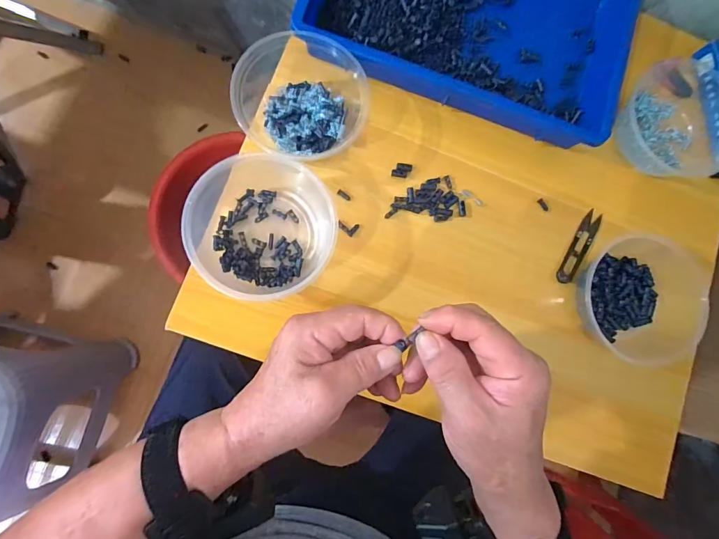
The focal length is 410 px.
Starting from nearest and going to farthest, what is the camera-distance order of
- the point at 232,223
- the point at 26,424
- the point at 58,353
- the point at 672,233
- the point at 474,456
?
the point at 474,456 < the point at 232,223 < the point at 672,233 < the point at 26,424 < the point at 58,353

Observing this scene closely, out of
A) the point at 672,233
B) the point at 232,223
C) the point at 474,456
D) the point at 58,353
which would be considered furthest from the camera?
the point at 58,353

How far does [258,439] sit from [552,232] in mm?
401

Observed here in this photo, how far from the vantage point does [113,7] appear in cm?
99.0

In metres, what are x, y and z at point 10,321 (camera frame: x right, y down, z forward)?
(-0.763, 0.114, 0.919)

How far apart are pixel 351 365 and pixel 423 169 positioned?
11.64 inches

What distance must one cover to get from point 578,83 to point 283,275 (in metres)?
0.428

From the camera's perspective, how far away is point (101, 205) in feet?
3.045

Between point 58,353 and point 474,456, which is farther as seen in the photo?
point 58,353

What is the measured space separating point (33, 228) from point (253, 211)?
0.784 meters

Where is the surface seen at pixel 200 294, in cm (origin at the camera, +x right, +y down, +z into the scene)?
(-17.3, 2.8, 45.0)

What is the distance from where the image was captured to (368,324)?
10.51 inches

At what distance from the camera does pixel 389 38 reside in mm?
469

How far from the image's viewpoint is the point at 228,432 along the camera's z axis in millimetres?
251

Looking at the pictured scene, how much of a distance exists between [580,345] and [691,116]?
324 millimetres

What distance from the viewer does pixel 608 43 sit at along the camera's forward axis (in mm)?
474

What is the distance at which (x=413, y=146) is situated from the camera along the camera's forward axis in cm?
48.2

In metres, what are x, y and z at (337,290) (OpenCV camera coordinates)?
(-0.023, 0.023, 0.455)

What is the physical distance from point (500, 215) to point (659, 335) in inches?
9.08

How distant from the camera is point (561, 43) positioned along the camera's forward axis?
503mm

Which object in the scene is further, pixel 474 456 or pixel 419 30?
pixel 419 30

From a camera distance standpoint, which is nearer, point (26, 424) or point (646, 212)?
point (646, 212)

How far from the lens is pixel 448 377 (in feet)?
0.802
